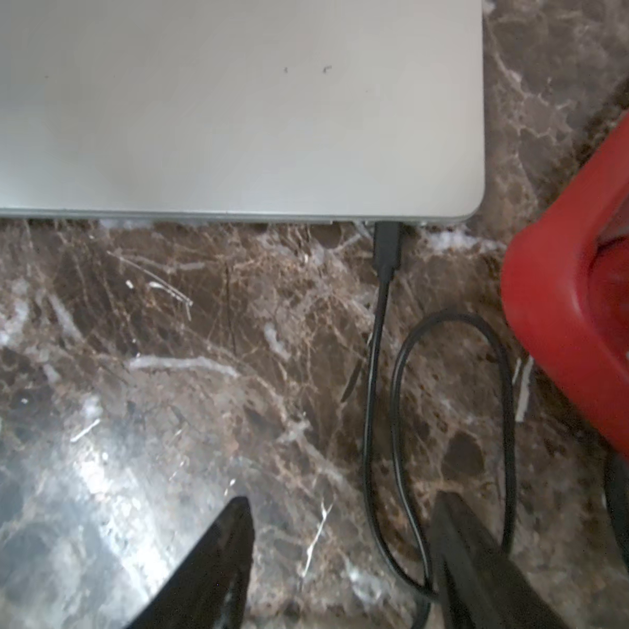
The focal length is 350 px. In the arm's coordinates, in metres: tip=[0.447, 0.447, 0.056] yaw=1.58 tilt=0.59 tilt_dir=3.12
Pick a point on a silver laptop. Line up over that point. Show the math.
Silver laptop: at (232, 110)
Spot straight below the gripper: (344, 471)
Offset right in the picture ≈ -0.041 m
Offset up in the picture ≈ 0.121 m
Picture right, in the arm's axes = (cos(yaw), sin(yaw)) = (cos(1.58), sin(1.58)) = (-0.009, 1.000)
Picture up, in the arm's axes = (-sin(yaw), cos(yaw)) = (-1.000, -0.009)
Move = offset right * picture right + offset up * picture up = -0.041 * (-0.009, 1.000) + 0.121 * (-1.000, -0.009) = (-0.121, -0.042) m
Goal = tip + move = (0.447, 0.447) + (-0.121, -0.042) = (0.326, 0.405) m
Distance to move = sqrt((-0.121)^2 + (-0.042)^2) = 0.128 m
Lined up before the move (within 0.02 m)? 0.128 >= 0.02, so no
